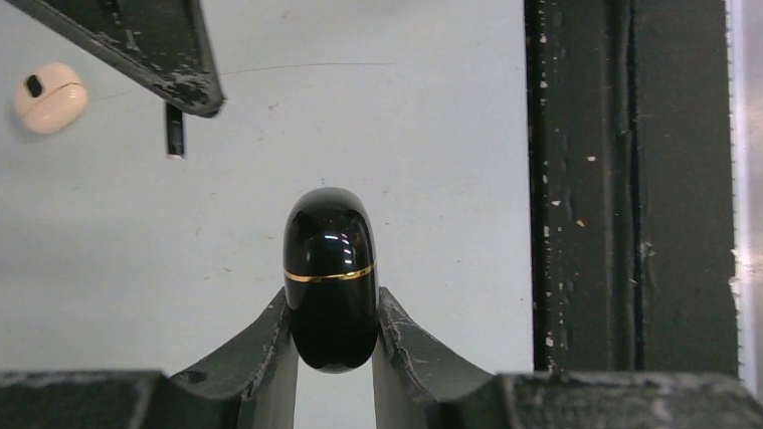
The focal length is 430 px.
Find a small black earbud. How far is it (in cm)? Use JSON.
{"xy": [330, 253], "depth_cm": 9.7}
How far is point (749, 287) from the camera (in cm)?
28.0
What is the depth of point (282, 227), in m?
0.321
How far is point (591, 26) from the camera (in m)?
0.297
